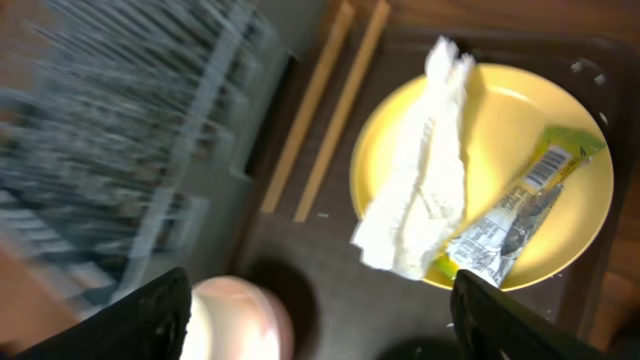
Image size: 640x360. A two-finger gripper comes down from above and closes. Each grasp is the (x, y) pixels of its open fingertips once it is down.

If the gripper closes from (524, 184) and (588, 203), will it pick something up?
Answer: No

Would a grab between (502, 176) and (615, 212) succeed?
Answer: Yes

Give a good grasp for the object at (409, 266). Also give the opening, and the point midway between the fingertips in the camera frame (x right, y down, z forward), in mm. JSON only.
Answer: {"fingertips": [[474, 198], [612, 245]], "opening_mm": 89, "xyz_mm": [162, 30, 238]}

